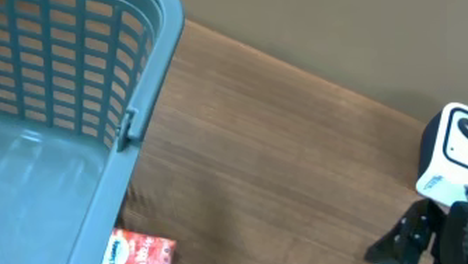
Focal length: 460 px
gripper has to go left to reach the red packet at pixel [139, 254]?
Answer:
Yes.
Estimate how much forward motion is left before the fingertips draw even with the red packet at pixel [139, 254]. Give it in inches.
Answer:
10.7
